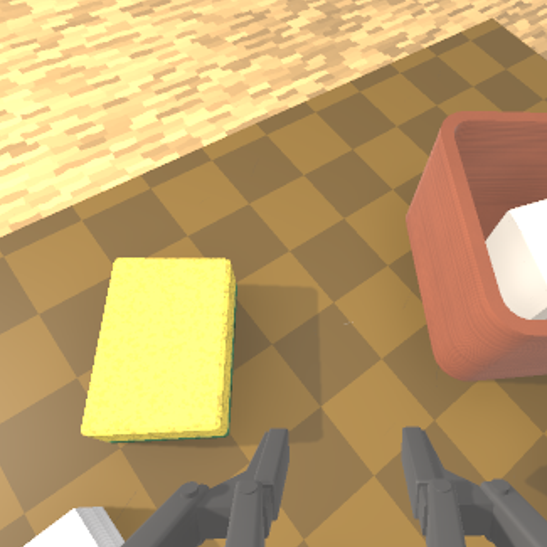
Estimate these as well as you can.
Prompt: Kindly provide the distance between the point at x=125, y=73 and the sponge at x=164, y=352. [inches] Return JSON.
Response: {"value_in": 67.5}

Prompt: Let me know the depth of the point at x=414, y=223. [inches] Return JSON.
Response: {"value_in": 9.9}

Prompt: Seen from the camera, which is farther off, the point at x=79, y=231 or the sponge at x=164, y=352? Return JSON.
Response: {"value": "point at x=79, y=231"}

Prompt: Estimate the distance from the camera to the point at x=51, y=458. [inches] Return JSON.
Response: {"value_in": 8.2}

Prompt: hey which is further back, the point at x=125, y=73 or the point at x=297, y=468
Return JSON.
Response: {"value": "point at x=125, y=73"}

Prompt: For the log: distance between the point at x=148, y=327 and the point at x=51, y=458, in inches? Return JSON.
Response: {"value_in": 3.1}

